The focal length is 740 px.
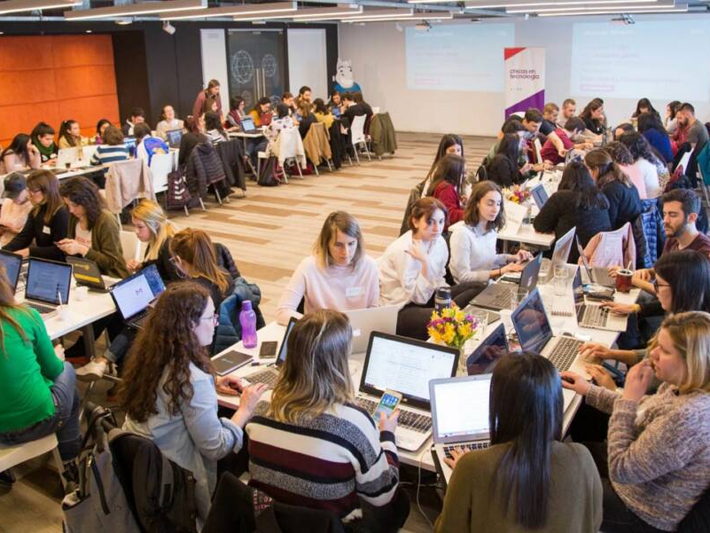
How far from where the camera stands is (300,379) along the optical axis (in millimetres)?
2447

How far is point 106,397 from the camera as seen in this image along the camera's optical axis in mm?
4598

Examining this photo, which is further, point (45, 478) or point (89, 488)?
point (45, 478)

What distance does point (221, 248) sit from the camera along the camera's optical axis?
4413 mm

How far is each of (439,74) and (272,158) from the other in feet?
22.3

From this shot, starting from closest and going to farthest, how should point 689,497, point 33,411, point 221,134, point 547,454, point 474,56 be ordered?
point 547,454 → point 689,497 → point 33,411 → point 221,134 → point 474,56

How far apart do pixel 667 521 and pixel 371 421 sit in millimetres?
1082

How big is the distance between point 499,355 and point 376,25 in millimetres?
15134

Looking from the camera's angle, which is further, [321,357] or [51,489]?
[51,489]

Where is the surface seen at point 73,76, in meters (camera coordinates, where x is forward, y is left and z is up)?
(12.59, 4.88, 3.29)

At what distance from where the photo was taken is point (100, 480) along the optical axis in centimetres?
255

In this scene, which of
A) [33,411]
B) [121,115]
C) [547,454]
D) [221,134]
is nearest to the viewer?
[547,454]

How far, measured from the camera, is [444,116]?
54.8 feet

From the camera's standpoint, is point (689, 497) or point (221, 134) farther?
point (221, 134)

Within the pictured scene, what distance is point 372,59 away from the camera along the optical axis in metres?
17.3

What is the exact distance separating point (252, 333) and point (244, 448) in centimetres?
60

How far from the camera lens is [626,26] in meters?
14.2

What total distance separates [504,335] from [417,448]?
77cm

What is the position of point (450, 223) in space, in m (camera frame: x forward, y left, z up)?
(5.80, -0.74, 0.34)

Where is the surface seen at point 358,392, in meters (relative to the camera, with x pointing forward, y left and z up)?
(3.22, -0.01, -0.55)

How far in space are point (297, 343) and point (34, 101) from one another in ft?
36.7

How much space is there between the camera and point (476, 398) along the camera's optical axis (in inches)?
110

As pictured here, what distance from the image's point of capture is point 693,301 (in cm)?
320
